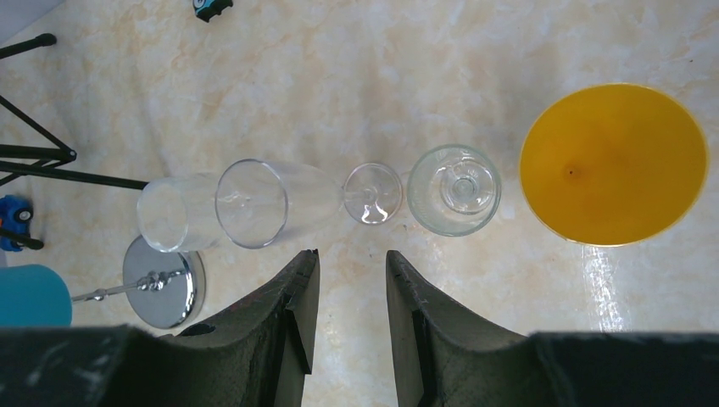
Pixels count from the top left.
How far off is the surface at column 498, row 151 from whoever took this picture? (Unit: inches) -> 14.1
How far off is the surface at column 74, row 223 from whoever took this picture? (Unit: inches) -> 24.1
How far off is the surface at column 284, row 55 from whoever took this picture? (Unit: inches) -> 17.4
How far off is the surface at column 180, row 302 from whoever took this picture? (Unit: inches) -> 20.0
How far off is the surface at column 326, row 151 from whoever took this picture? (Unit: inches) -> 16.8
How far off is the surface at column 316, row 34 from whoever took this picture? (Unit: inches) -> 16.7
